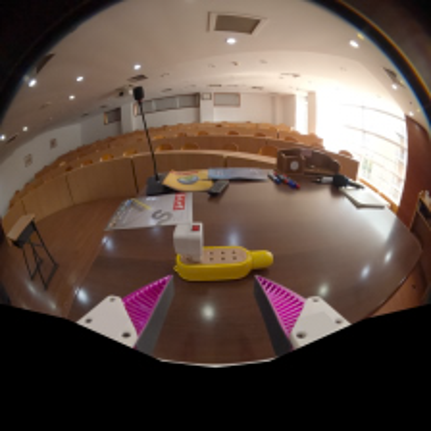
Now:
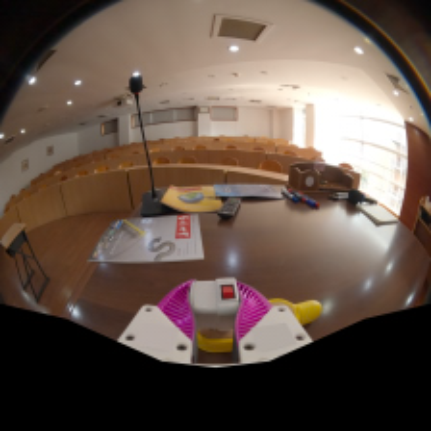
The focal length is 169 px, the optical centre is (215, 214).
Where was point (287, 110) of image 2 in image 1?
[289, 97]
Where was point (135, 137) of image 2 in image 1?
[138, 125]
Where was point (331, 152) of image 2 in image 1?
[333, 140]
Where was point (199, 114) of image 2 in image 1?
[201, 101]
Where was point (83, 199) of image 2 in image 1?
[89, 187]
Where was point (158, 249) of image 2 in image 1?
[159, 217]
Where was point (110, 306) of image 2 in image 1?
[122, 257]
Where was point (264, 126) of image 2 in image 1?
[267, 112]
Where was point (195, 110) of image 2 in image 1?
[197, 97]
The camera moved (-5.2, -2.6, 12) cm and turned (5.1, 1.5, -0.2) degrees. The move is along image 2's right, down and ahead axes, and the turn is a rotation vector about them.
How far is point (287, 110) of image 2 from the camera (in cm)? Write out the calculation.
Match in image 1: (289, 97)
Lens distortion: too large to triangulate
Depth ≈ 547.0 cm
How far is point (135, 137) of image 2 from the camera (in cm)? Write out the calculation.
Match in image 1: (138, 125)
Lens distortion: too large to triangulate
Depth ≈ 613.0 cm
